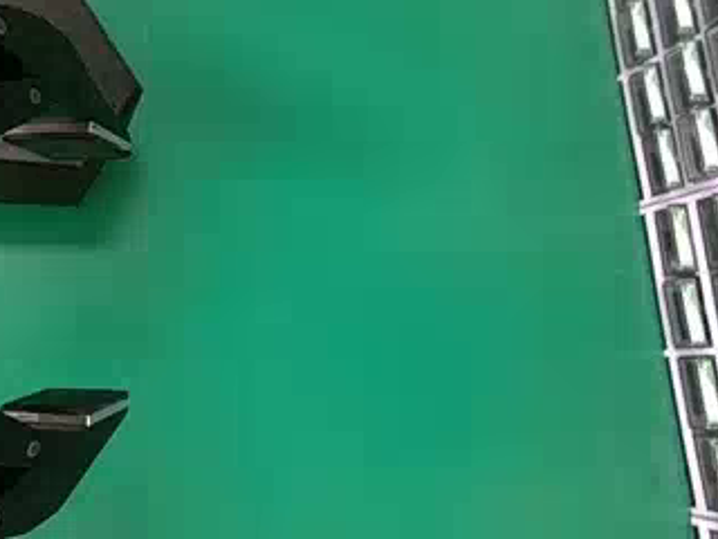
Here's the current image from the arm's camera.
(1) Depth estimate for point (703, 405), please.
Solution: 50 cm
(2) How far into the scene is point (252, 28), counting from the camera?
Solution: 31 cm
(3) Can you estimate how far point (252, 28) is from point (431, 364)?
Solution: 25 cm
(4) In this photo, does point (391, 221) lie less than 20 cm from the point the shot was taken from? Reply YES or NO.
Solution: NO
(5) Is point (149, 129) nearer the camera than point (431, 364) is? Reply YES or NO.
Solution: YES
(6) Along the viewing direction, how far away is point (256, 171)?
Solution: 29 cm
